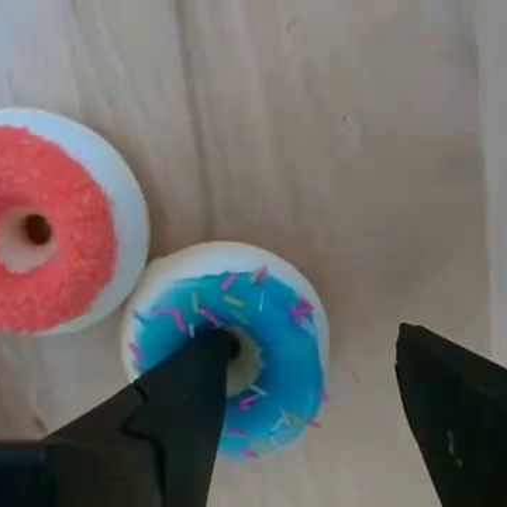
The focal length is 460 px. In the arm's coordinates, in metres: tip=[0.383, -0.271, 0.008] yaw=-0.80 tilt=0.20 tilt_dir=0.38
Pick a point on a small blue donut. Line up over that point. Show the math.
Small blue donut: pixel (241, 302)
Going straight down, the gripper lands at: (307, 337)
Offset right in the picture: about -0.016 m
Offset up in the picture: about 0.012 m
Picture right, in the arm's axes = (cos(yaw), sin(yaw)) = (cos(-0.80), sin(-0.80)) = (0.697, -0.717)
Picture up, in the arm's axes = (-sin(yaw), cos(yaw)) = (0.717, 0.697)
Move = offset right * picture right + offset up * picture up = -0.016 * (0.697, -0.717) + 0.012 * (0.717, 0.697) = (-0.003, 0.020) m
Goal = tip + move = (0.383, -0.271) + (-0.003, 0.020) = (0.380, -0.251) m
Distance to move = sqrt((-0.003)^2 + 0.020^2) = 0.02022 m
Already lined up (within 0.02 m)? 0.02022 >= 0.02, so no
